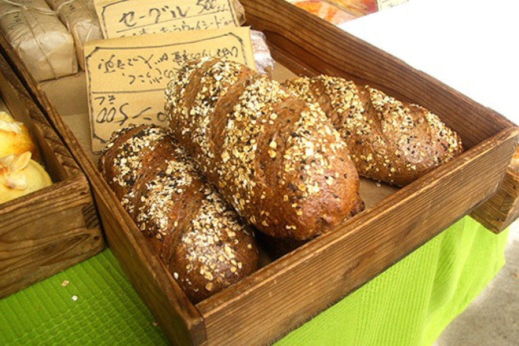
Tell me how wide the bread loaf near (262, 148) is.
0.105 m
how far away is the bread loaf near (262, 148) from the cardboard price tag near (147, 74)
0.229 m
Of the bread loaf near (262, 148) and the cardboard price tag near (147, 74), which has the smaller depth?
the bread loaf
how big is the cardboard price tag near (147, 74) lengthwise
0.192 m
